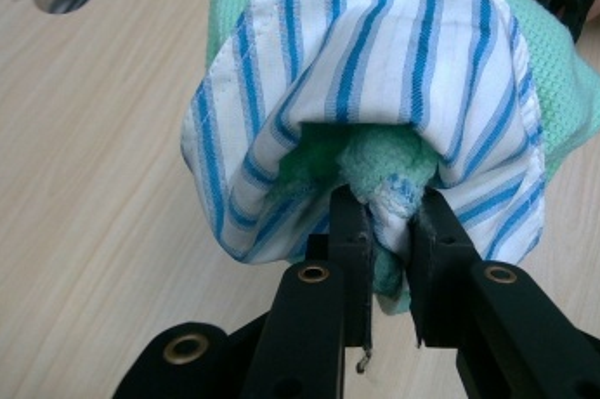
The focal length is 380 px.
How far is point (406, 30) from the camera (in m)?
0.081
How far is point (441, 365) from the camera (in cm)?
23.2
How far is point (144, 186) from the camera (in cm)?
26.3
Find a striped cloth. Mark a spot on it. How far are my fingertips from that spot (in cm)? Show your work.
Where the fingertips would meet: pixel (382, 215), depth ≈ 11.4 cm
Striped cloth: pixel (351, 54), depth ≈ 8.0 cm
Ahead = object depth − fingertip depth = 8.0 − 11.4 = -3.4 cm
Right of the fingertips ≈ -0.9 cm
Down from the fingertips ≈ -3.7 cm
Total distance = √(ahead² + right² + down²) = √((-3.4)² + (-0.9)² + (-3.7)²) = 5.1 cm
